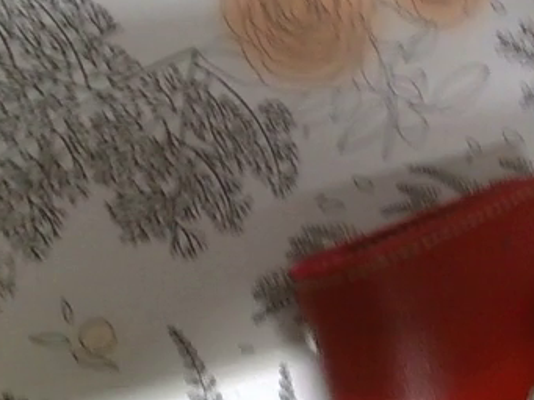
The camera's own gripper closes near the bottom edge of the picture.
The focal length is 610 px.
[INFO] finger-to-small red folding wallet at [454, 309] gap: 6 centimetres
